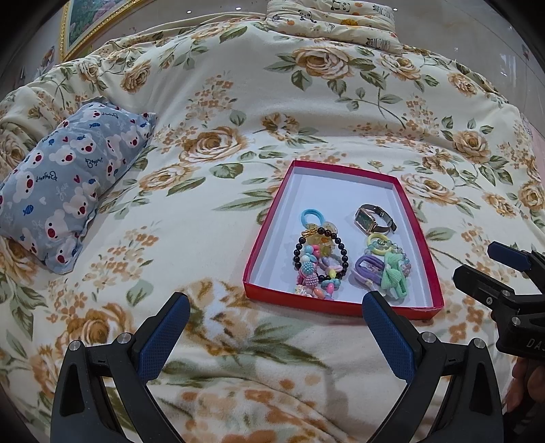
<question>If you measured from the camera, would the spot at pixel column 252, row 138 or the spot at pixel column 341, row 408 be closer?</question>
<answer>The spot at pixel column 341, row 408</answer>
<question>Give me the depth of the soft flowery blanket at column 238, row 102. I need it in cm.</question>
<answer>~48.4 centimeters</answer>
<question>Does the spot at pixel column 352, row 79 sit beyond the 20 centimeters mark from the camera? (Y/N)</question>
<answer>Y</answer>
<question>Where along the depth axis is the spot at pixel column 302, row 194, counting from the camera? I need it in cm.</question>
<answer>~35.0 centimeters</answer>
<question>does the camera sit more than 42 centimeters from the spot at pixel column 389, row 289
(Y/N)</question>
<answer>N</answer>
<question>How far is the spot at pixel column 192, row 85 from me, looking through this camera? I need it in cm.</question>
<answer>~46.4 centimeters</answer>
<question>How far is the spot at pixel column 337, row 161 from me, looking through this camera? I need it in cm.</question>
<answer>~44.6 centimeters</answer>
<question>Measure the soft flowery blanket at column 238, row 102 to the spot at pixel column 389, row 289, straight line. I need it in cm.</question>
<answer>~55.2 centimeters</answer>
